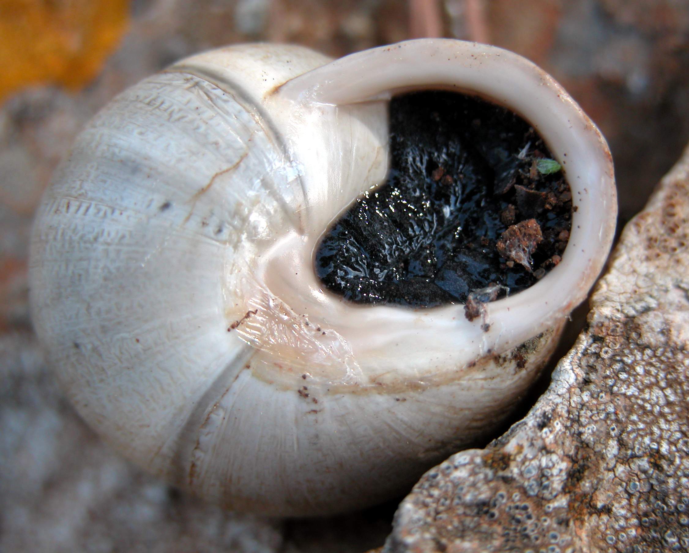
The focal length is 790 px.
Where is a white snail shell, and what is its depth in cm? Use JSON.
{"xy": [249, 296], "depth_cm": 4.0}
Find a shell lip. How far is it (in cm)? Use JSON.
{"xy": [554, 129], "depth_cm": 4.2}
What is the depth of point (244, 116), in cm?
4.0
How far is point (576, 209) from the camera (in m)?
0.042
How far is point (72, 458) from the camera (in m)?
0.058
